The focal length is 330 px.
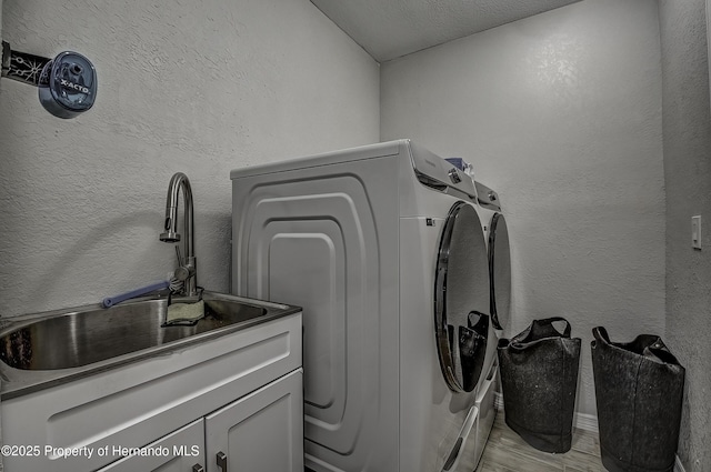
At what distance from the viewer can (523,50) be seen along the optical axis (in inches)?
98.6

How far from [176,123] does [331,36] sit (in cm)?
160

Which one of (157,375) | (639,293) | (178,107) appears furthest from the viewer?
(639,293)

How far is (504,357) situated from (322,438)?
1335 millimetres

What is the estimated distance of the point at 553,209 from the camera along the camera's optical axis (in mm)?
2379

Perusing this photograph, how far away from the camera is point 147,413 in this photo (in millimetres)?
820

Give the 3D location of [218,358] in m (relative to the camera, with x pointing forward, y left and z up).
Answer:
(0.99, 0.41, -0.37)

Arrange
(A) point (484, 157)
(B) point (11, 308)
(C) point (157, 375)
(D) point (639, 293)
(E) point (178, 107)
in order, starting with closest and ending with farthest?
(C) point (157, 375) → (B) point (11, 308) → (E) point (178, 107) → (D) point (639, 293) → (A) point (484, 157)

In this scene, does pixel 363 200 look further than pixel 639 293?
No

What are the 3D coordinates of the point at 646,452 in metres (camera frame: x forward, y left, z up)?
(1.71, -1.51, -1.13)

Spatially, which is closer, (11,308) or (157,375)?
(157,375)

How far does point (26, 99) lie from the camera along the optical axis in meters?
1.15

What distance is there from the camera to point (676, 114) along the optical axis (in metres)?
1.82

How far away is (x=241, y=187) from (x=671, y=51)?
249 centimetres

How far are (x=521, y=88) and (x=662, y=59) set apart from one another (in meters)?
0.79

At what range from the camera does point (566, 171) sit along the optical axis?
7.70 feet

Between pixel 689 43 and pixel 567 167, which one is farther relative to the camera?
pixel 567 167

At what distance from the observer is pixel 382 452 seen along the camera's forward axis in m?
1.21

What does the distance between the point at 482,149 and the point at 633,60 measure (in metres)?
1.04

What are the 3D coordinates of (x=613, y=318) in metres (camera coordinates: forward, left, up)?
(2.20, -1.73, -0.55)

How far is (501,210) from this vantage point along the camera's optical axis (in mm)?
2557

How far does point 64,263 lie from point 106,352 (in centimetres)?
37

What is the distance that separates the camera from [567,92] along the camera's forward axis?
2.34m
